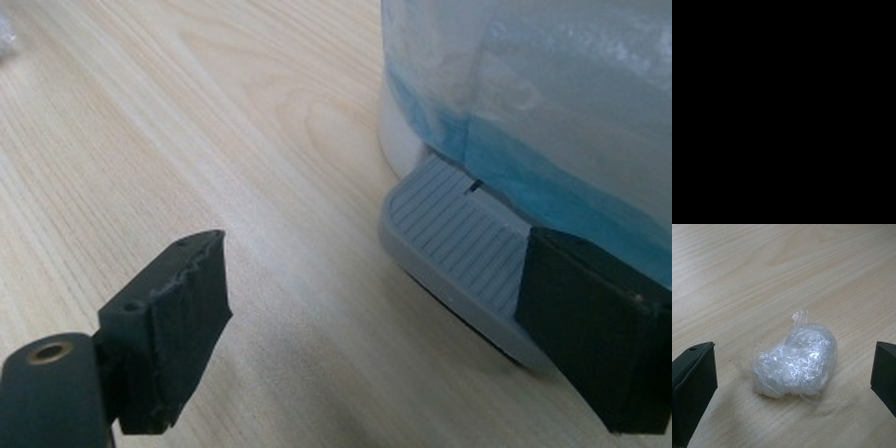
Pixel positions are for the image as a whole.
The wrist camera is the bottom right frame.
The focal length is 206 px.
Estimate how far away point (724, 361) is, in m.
0.12
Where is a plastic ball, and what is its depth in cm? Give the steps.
Position in the image: (795, 362)
Edges: (768, 396), (827, 330)
Apparent span = √((827 - 768)² + (396 - 330)²) = 89 px
Physical span ≈ 4.5 cm
Depth = focal length × physical span / apparent span = 206 × 4.5 / 89 = 10.4 cm
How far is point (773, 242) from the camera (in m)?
0.19
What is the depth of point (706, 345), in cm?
8.5
